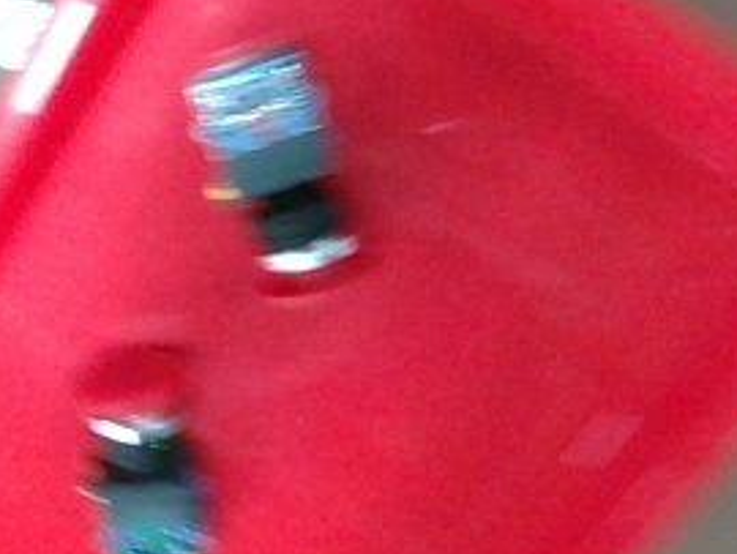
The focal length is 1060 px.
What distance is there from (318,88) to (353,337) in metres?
0.09

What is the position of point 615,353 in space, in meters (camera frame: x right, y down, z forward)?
(0.086, 0.027, 0.385)

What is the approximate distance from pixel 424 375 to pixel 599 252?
0.242ft

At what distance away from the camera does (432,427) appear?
0.39 metres

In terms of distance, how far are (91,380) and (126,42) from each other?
120mm

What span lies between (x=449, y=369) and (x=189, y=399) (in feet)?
0.30

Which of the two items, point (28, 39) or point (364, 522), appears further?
point (364, 522)

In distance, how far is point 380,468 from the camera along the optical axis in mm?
393

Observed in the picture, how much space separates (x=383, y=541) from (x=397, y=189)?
13.7 cm

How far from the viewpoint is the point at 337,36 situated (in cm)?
33.7

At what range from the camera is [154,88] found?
1.108ft

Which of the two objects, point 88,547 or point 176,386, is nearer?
point 176,386

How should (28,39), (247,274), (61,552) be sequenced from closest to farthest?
(28,39)
(247,274)
(61,552)

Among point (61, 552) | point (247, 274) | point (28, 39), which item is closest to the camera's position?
point (28, 39)

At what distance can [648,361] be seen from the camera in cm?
38.7

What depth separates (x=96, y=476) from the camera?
0.35 meters

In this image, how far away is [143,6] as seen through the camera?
327mm

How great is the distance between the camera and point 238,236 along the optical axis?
357 millimetres

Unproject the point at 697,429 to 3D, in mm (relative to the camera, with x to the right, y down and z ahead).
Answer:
(111, 52, 374)

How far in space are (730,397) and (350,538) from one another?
144mm

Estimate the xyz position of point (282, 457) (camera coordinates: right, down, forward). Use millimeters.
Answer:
(-32, 66, 388)

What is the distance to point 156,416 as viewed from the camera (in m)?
0.35

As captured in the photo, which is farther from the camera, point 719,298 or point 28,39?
point 719,298
